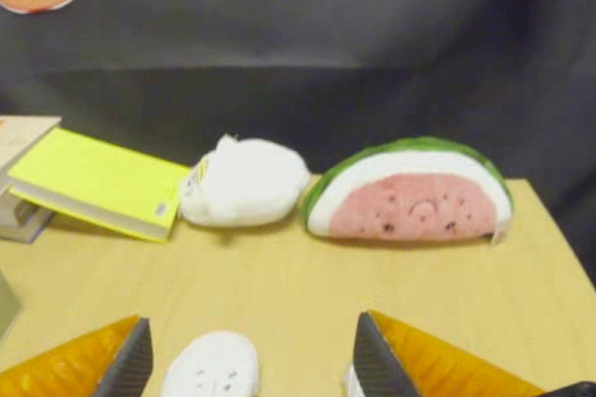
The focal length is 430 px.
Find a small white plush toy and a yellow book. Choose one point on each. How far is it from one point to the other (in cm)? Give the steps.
Small white plush toy: at (244, 184), depth ~ 57.6 cm
Yellow book: at (85, 177), depth ~ 60.6 cm
Gap in the image plane ~ 24.2 cm
Depth gap = 60.6 - 57.6 = 3.0 cm
Total distance = sqrt(gap in the image plane**2 + depth gap**2) = sqrt(24.2**2 + 3.0**2) = 24.4 cm
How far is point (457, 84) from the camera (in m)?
0.750
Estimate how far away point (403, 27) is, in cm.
72.1
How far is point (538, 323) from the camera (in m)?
0.363
